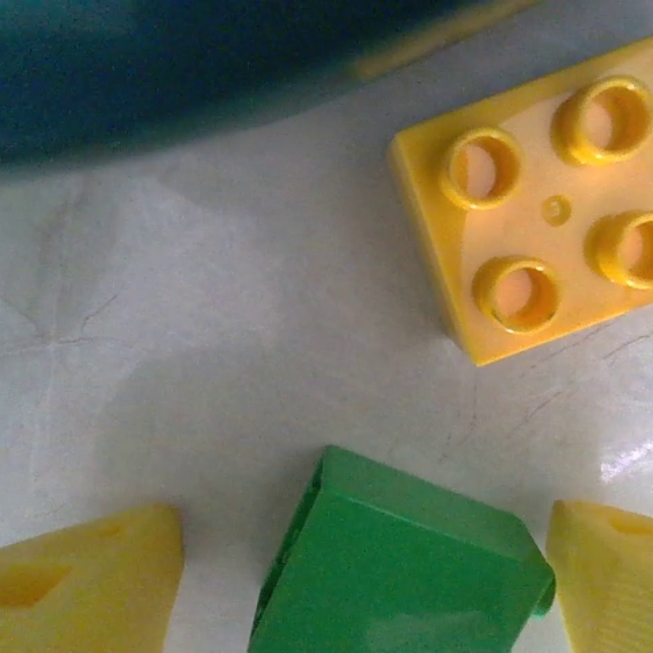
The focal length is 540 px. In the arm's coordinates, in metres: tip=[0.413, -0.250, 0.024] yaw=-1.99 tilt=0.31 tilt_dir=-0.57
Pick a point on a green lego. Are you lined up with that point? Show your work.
Green lego: at (392, 563)
Where the gripper would land: (364, 530)
Error right in the picture ≈ 0.004 m
Error up in the picture ≈ 0.002 m
Picture right, in the arm's axes = (cos(yaw), sin(yaw)) = (cos(-1.99), sin(-1.99)) = (-0.407, -0.913)
Picture up, in the arm's axes = (-sin(yaw), cos(yaw)) = (0.913, -0.407)
Move = error right * picture right + error up * picture up = 0.004 * (-0.407, -0.913) + 0.002 * (0.913, -0.407) = (0.000, -0.004) m
Target = tip + move = (0.413, -0.250) + (0.000, -0.004) = (0.413, -0.254) m
Distance to move = sqrt(0.000^2 + (-0.004)^2) = 0.004 m
Lined up (within 0.02 m)? 0.004 < 0.02, so yes
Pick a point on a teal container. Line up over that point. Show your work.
Teal container: at (38, 78)
Where the gripper would land: (364, 530)
Error right in the picture ≈ -0.047 m
Error up in the picture ≈ 0.073 m
Picture right, in the arm's axes = (cos(yaw), sin(yaw)) = (cos(-1.99), sin(-1.99)) = (-0.407, -0.913)
Picture up, in the arm's axes = (-sin(yaw), cos(yaw)) = (0.913, -0.407)
Move = error right * picture right + error up * picture up = -0.047 * (-0.407, -0.913) + 0.073 * (0.913, -0.407) = (0.086, 0.013) m
Target = tip + move = (0.413, -0.250) + (0.086, 0.013) = (0.499, -0.237) m
Distance to move = sqrt(0.086^2 + 0.013^2) = 0.087 m
Lined up before the move (within 0.02 m)? 0.087 >= 0.02, so no
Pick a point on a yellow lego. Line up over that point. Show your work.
Yellow lego: at (607, 187)
Where the gripper would land: (364, 530)
Error right in the picture ≈ 0.029 m
Error up in the picture ≈ 0.056 m
Picture right, in the arm's axes = (cos(yaw), sin(yaw)) = (cos(-1.99), sin(-1.99)) = (-0.407, -0.913)
Picture up, in the arm's axes = (-sin(yaw), cos(yaw)) = (0.913, -0.407)
Move = error right * picture right + error up * picture up = 0.029 * (-0.407, -0.913) + 0.056 * (0.913, -0.407) = (0.039, -0.049) m
Target = tip + move = (0.413, -0.250) + (0.039, -0.049) = (0.452, -0.299) m
Distance to move = sqrt(0.039^2 + (-0.049)^2) = 0.063 m
Lined up before the move (within 0.02 m)? 0.063 >= 0.02, so no
